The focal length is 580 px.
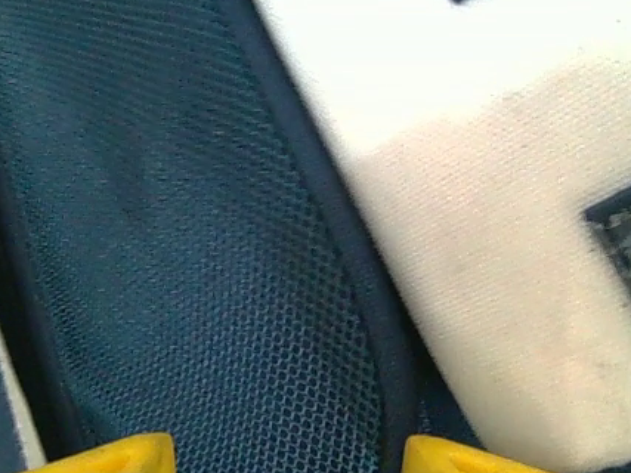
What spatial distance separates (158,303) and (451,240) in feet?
0.218

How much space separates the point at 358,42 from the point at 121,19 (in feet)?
0.208

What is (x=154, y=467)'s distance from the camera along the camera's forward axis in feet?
0.260

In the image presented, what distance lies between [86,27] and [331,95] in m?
0.074

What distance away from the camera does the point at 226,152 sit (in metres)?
0.114

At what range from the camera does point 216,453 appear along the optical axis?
0.113 m

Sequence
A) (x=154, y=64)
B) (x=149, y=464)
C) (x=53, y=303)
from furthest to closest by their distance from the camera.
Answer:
(x=53, y=303)
(x=154, y=64)
(x=149, y=464)

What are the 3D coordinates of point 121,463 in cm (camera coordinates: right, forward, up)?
(-2.7, 7.9, -3.2)

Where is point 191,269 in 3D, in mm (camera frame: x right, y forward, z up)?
(-26, 119, -7)

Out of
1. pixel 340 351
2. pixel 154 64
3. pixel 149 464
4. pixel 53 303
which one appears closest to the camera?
pixel 149 464

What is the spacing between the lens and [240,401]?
11.1 centimetres

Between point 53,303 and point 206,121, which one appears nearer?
point 206,121

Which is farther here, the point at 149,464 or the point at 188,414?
the point at 188,414

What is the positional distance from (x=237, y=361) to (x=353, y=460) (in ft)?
0.097

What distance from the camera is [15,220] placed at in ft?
0.523

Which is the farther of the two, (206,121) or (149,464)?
(206,121)

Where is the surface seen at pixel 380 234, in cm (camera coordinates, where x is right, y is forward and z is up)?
(1.1, 10.0, 0.0)

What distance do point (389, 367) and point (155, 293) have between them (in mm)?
57

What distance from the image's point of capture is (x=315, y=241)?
0.103 m

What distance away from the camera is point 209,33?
11.5 centimetres

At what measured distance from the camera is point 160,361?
12.5 cm

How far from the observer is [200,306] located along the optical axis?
0.118m
